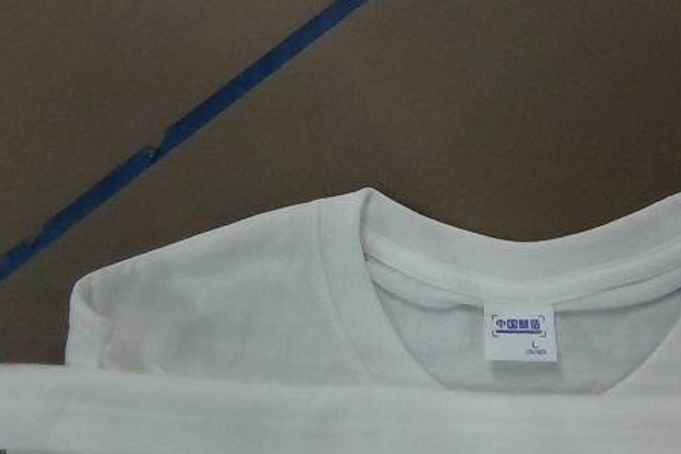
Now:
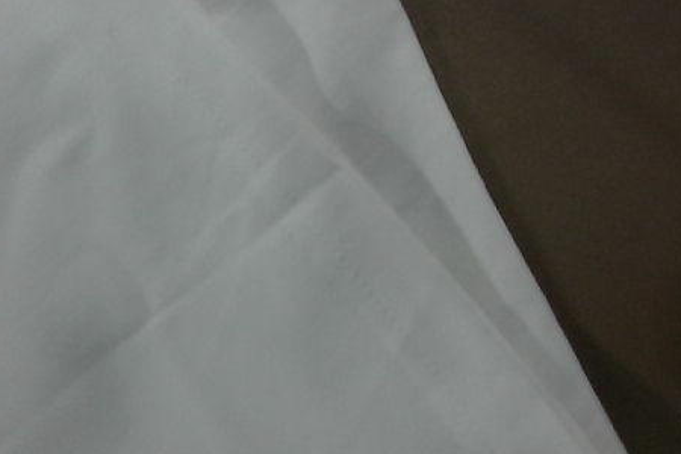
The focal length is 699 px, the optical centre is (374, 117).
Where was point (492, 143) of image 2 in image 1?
out of view
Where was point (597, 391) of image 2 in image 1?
out of view
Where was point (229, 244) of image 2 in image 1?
out of view
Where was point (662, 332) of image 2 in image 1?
out of view
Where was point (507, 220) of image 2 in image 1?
out of view
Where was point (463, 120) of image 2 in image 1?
out of view
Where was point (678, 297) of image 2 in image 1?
out of view
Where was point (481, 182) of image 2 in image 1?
out of view
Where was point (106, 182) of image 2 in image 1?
out of view
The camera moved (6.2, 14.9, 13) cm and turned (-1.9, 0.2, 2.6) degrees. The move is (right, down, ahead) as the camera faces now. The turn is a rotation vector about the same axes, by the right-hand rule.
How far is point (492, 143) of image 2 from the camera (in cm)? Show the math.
In image 1: out of view, so can't triangulate
Estimated depth ~ 17.2 cm
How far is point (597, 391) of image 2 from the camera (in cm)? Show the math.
In image 1: out of view, so can't triangulate
Estimated depth ~ 16.3 cm
